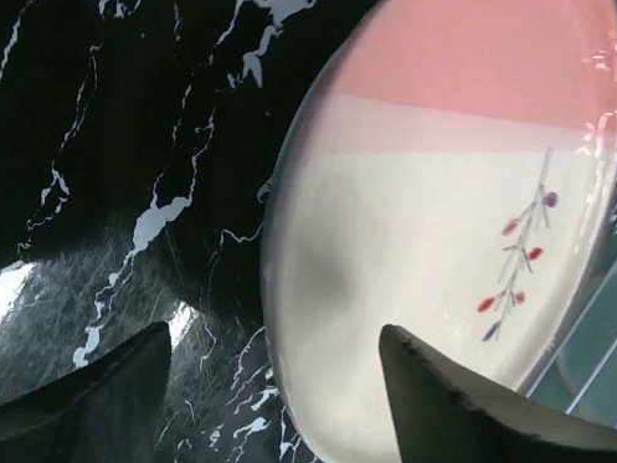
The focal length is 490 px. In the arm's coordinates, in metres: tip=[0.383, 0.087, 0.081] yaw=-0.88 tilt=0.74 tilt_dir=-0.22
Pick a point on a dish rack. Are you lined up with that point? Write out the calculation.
Dish rack: pixel (612, 373)
Where the gripper would land if lowered straight down: (278, 334)
Error right in the image: about 0.256 m
Error up in the image: about -0.113 m
Image right, in the arm's axes = (cos(yaw), sin(yaw)) = (cos(-0.88), sin(-0.88)) = (0.637, -0.771)
Image up, in the arm's axes = (-sin(yaw), cos(yaw)) = (0.771, 0.637)
Move = error right * image right + error up * image up = 0.256 * (0.637, -0.771) + (-0.113) * (0.771, 0.637) = (0.076, -0.269) m
Goal = tip + move = (0.383, 0.087) + (0.076, -0.269) = (0.459, -0.182) m
Length of the move = sqrt(0.076^2 + (-0.269)^2) = 0.280 m
Lined up (within 0.02 m)? 0.280 >= 0.02, so no
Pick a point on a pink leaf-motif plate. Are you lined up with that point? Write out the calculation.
Pink leaf-motif plate: pixel (450, 161)
Where the gripper would land if lowered straight down: (278, 334)
Error right in the image: about 0.071 m
Error up in the image: about 0.045 m
Image right, in the arm's axes = (cos(yaw), sin(yaw)) = (cos(-0.88), sin(-0.88)) = (0.637, -0.771)
Image up, in the arm's axes = (-sin(yaw), cos(yaw)) = (0.771, 0.637)
Move = error right * image right + error up * image up = 0.071 * (0.637, -0.771) + 0.045 * (0.771, 0.637) = (0.080, -0.026) m
Goal = tip + move = (0.383, 0.087) + (0.080, -0.026) = (0.463, 0.061) m
Length of the move = sqrt(0.080^2 + (-0.026)^2) = 0.084 m
Lined up (within 0.02 m)? 0.084 >= 0.02, so no
